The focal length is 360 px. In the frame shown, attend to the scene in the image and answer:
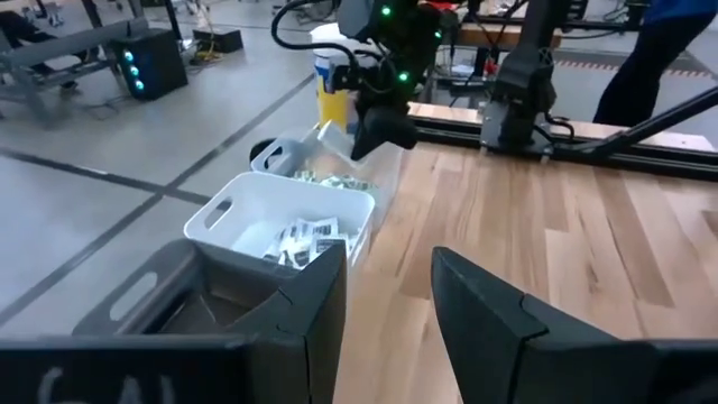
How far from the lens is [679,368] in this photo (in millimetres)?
36

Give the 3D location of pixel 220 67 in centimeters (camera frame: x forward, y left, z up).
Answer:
(383.3, 149.4, 145.1)

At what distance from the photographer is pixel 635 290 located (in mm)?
424

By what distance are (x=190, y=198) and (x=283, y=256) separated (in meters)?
1.79

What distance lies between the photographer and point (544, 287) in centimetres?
43.0

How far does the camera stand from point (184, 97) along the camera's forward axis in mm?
3223

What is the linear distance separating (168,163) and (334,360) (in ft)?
8.38

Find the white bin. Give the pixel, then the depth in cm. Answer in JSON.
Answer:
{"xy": [241, 208], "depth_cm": 49.7}

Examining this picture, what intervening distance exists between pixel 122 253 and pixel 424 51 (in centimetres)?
176.0

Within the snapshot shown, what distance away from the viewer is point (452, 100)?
253.5 cm

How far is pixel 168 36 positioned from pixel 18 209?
1883 millimetres

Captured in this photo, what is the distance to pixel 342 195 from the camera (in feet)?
1.52

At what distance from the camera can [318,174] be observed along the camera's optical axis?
0.63 m

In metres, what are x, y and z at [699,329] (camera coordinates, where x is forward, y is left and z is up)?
(0.382, -0.359, -0.132)

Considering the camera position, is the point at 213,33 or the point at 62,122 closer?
the point at 62,122

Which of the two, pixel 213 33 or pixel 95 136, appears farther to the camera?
pixel 213 33

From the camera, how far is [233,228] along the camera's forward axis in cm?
48.8

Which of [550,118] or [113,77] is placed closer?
[550,118]
